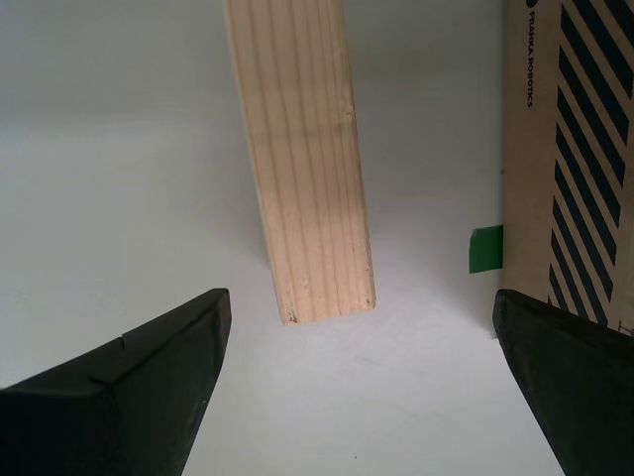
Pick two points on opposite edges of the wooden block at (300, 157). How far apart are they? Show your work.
Real size ≈ 3.5 cm
Endpoints: (253, 163), (358, 151)
Size in pixels = √((358 − 253)² + (163 − 151)²) = 106 px
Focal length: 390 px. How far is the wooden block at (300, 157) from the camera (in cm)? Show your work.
Distance from the camera = focal length × real size / size in pixels = 390 × 3.5 / 106 = 12.9 cm
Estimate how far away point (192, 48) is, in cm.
16.9
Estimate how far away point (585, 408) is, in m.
0.073
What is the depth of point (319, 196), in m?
0.133
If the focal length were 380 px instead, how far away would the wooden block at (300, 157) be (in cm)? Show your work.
Distance from the camera = focal length × real size / size in pixels = 380 × 3.5 / 106 = 12.5 cm
